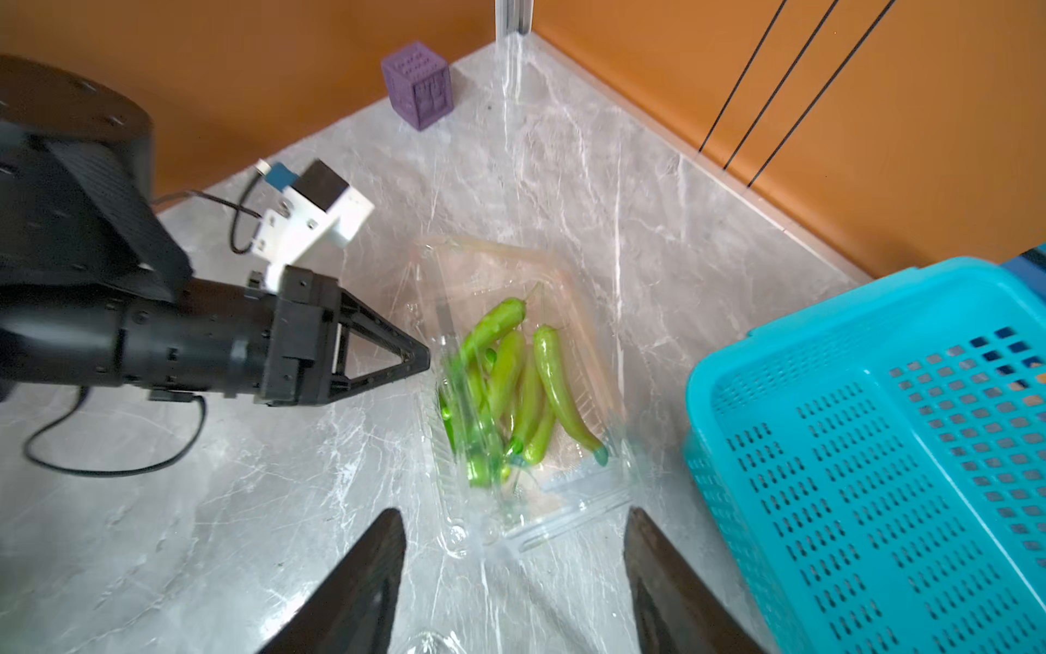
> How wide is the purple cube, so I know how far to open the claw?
7.9 centimeters
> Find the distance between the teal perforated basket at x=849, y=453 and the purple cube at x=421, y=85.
52.4 centimeters
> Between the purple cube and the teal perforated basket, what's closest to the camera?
The teal perforated basket
